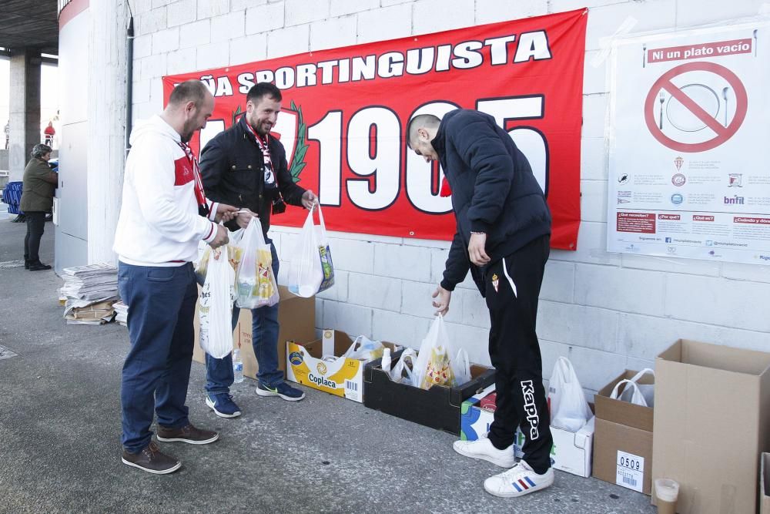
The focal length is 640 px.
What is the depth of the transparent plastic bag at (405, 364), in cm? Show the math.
Opposite edges: (409, 347), (405, 384)
Real span ≈ 21.7 cm
Apparent span = sqrt((409 - 405)^2 + (384 - 347)^2) = 37 px
Depth = focal length * real span / apparent span = 640 * 21.7 / 37 = 375.4 cm
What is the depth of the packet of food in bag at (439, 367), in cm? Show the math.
Opposite edges: (439, 345), (439, 385)
Real span ≈ 21.2 cm
Apparent span = 385 - 345 = 40 px
Depth = focal length * real span / apparent span = 640 * 21.2 / 40 = 339.2 cm
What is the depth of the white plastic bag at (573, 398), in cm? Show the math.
Opposite edges: (556, 360), (582, 427)
Real span ≈ 34.3 cm
Apparent span = sqrt((582 - 556)^2 + (427 - 360)^2) = 72 px
Depth = focal length * real span / apparent span = 640 * 34.3 / 72 = 304.9 cm
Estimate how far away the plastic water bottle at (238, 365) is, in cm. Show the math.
Opposite edges: (237, 348), (239, 383)
Real span ≈ 23.4 cm
Apparent span = sqrt((239 - 237)^2 + (383 - 348)^2) = 35 px
Depth = focal length * real span / apparent span = 640 * 23.4 / 35 = 427.9 cm
